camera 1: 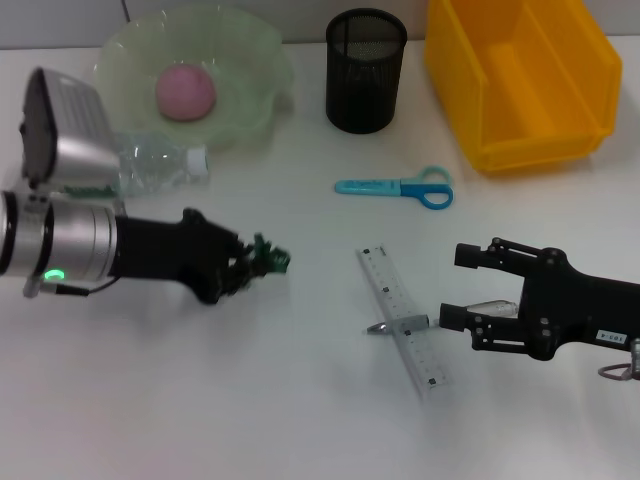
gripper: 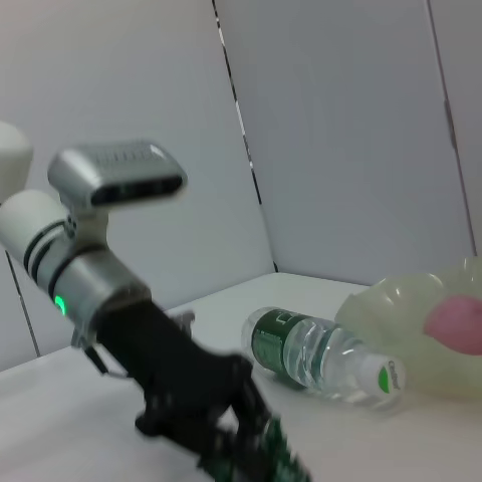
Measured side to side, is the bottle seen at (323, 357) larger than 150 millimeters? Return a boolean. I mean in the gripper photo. false
